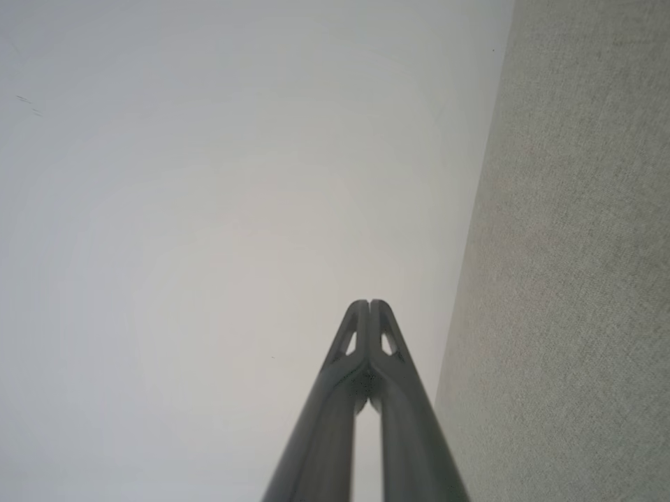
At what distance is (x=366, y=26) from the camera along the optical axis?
43.8 cm

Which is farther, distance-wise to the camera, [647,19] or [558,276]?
[558,276]

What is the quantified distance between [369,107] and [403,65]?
7.1 cm

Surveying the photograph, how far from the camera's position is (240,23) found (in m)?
0.439

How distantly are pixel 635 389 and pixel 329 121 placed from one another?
0.445 metres

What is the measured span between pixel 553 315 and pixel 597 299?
1.71 inches

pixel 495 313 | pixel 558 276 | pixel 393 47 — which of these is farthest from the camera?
pixel 393 47

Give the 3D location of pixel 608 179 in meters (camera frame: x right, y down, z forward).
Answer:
(0.140, -0.037, 0.163)

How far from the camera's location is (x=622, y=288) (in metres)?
0.153

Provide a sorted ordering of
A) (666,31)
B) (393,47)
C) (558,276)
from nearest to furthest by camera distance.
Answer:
1. (666,31)
2. (558,276)
3. (393,47)

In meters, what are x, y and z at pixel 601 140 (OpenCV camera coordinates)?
(0.141, -0.059, 0.168)

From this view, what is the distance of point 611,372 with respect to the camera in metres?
0.160

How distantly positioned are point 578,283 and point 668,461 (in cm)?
9.2

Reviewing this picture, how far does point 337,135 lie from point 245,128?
0.421 feet

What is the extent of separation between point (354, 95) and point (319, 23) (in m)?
0.096

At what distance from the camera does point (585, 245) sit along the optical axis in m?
0.180

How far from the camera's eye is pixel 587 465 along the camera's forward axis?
0.177 m

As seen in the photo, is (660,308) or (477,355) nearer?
(660,308)

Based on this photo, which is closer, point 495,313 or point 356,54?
point 495,313

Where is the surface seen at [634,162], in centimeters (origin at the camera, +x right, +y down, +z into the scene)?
(13.9, -4.2, 14.6)

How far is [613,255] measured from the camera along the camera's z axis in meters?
0.159

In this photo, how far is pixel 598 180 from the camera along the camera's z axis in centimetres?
17.0

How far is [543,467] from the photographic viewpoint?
0.720ft
